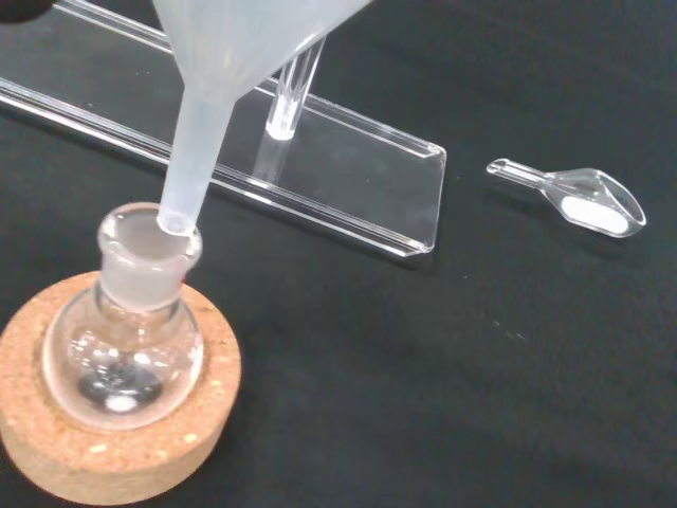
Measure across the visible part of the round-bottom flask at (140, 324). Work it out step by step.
Physical size ≈ 4.4 cm
Endpoints: (79, 293), (203, 357)
Size in pixels = √((203 - 79)² + (357 - 293)²) = 140 px
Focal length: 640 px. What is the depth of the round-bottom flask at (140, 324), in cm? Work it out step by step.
Distance from the camera = focal length × physical size / size in pixels = 640 × 4.4 / 140 = 20.1 cm
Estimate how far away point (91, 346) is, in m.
0.195
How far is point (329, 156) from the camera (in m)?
0.359
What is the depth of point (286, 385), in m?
0.264
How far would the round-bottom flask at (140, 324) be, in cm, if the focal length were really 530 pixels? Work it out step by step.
Distance from the camera = focal length × physical size / size in pixels = 530 × 4.4 / 140 = 16.7 cm
